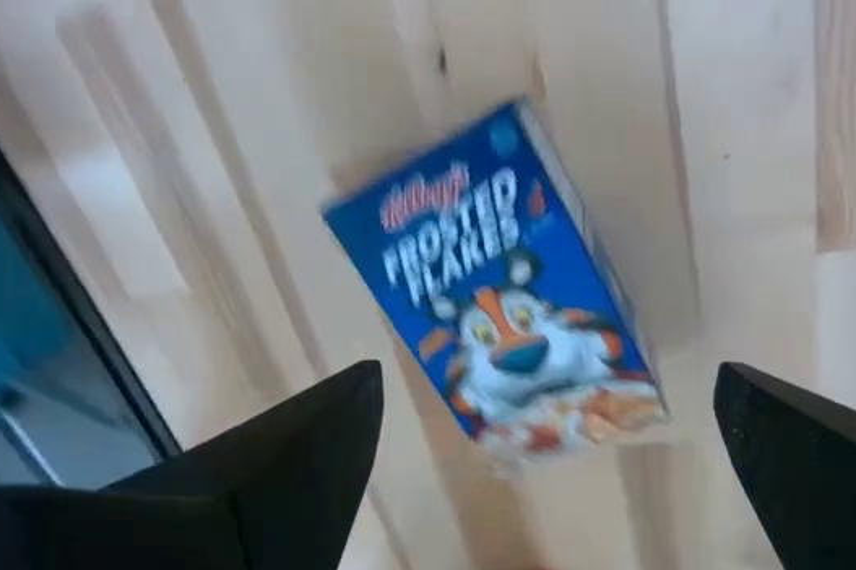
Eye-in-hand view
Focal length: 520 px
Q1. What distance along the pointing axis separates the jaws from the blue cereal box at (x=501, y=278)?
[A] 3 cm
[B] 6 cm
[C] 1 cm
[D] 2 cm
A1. B

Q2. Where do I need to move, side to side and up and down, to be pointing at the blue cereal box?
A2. Left 1 cm; up 0 cm

